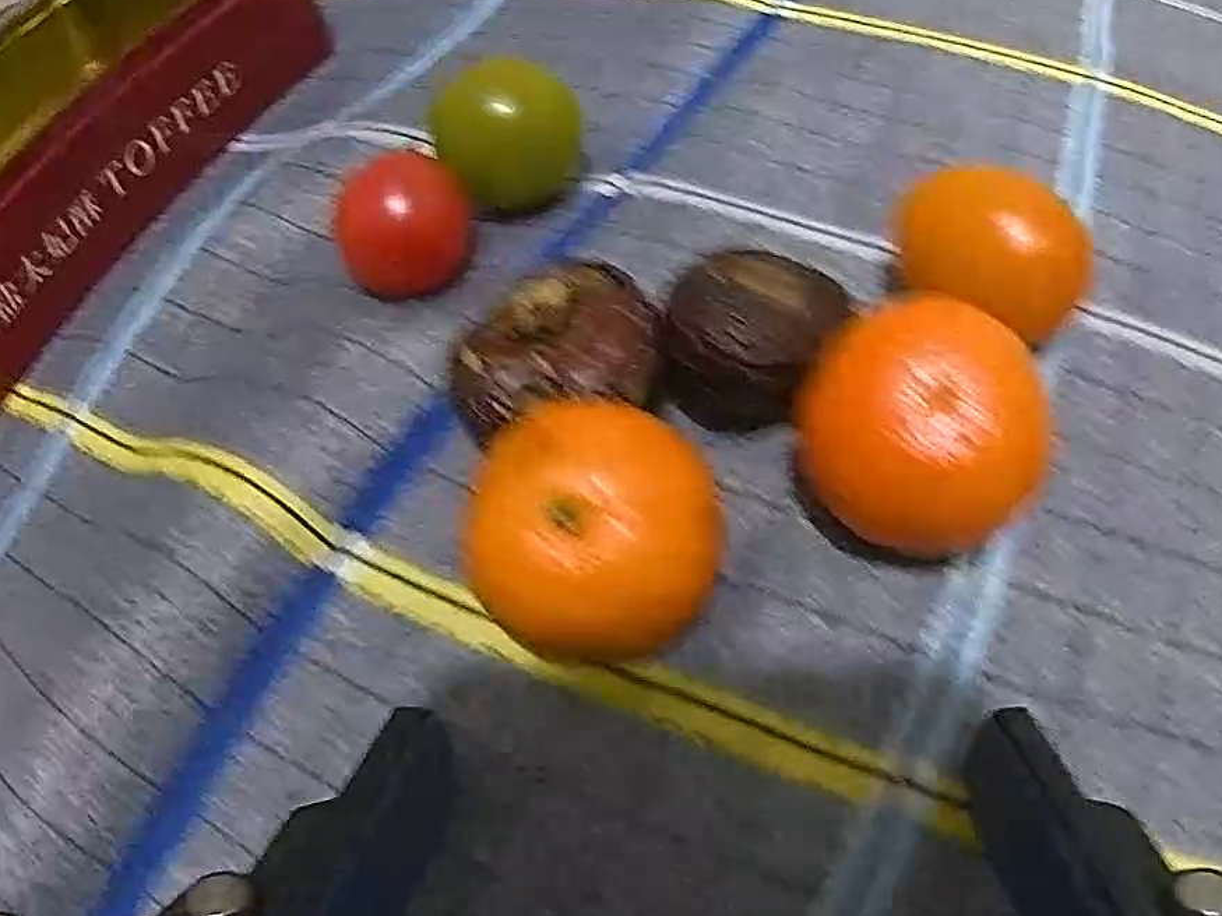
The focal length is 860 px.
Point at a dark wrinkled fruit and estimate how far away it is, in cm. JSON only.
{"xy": [570, 330], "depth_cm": 14.0}
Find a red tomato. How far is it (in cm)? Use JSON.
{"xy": [400, 217], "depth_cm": 16.2}
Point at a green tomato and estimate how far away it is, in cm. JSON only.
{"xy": [507, 123], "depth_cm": 17.2}
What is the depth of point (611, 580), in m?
0.111
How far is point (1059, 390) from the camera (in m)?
0.157
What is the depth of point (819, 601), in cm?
13.6
